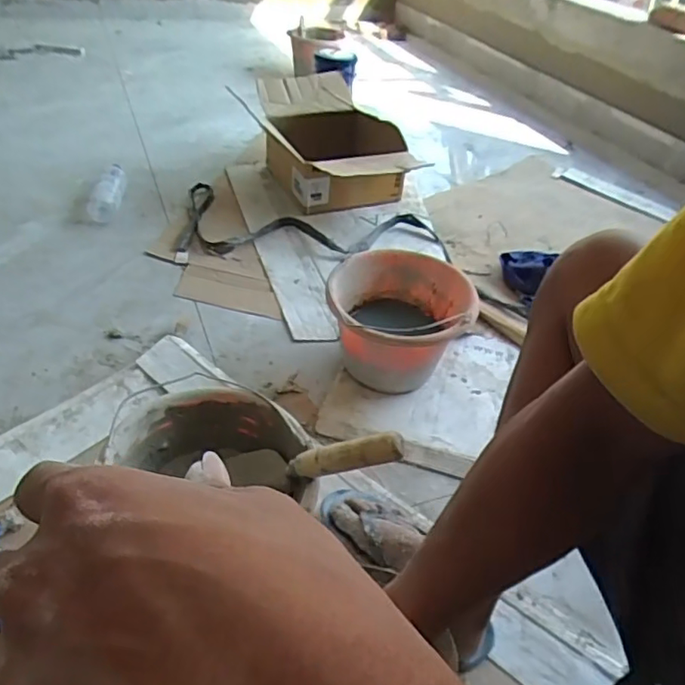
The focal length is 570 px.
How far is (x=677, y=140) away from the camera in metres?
1.876

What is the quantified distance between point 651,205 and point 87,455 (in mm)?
1547

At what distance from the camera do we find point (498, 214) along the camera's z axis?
1503 mm

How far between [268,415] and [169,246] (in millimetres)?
692

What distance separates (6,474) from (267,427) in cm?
36.6

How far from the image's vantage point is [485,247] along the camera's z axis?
4.424 ft

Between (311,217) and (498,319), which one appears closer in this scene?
(498,319)

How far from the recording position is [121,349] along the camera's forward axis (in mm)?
988

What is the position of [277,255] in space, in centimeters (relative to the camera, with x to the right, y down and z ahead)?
(-14.2, -18.9, 124.0)

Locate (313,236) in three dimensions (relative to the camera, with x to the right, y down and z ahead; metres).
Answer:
(-0.066, -0.242, 1.302)

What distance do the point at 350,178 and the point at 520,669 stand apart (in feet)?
3.393

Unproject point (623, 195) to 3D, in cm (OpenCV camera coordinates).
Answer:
(80.0, -41.6, 166.1)

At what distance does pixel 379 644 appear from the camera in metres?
0.104

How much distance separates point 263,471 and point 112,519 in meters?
0.551

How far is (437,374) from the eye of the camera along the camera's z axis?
100.8 centimetres

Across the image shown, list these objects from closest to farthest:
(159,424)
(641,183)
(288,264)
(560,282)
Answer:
(560,282) < (159,424) < (288,264) < (641,183)

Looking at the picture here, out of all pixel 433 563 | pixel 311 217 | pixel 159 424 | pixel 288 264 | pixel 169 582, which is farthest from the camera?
pixel 311 217

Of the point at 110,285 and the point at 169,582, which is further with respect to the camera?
the point at 110,285

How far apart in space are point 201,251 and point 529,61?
69.52 inches

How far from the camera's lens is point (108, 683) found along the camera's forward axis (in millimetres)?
108

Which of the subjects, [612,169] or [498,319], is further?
[612,169]

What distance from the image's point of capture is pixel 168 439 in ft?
2.294

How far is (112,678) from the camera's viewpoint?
0.109 meters
